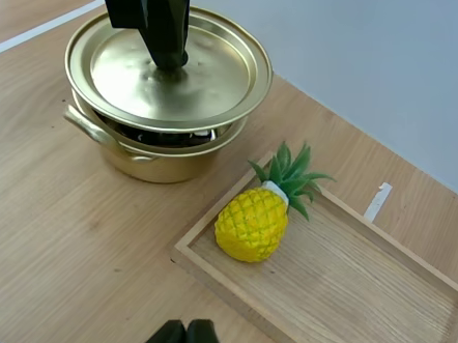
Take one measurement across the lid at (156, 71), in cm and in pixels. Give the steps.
True size ≈ 17.6 cm
Opposite edges: (68, 78), (270, 64)
Apparent size = √((270 - 68)² + (78 - 64)²) = 202 px
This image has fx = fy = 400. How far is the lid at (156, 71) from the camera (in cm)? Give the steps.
Distance from the camera = focal length × true size / apparent size = 400 × 17.6 / 202 = 34.9 cm
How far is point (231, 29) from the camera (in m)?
0.383
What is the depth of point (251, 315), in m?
0.347
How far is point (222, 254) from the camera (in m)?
0.374
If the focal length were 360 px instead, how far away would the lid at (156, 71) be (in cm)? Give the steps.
Distance from the camera = focal length × true size / apparent size = 360 × 17.6 / 202 = 31.4 cm
